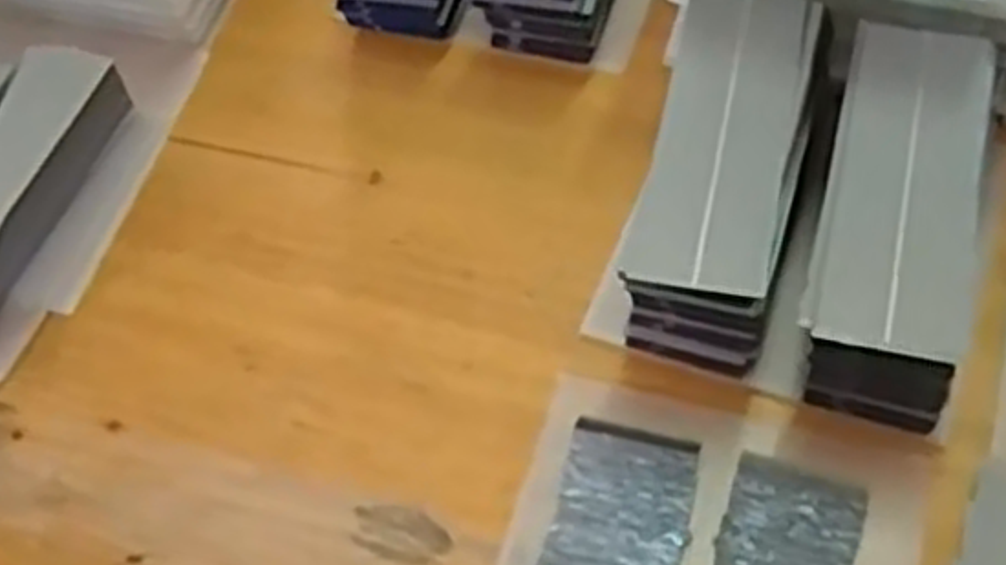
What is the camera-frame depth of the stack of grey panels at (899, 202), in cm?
51.9
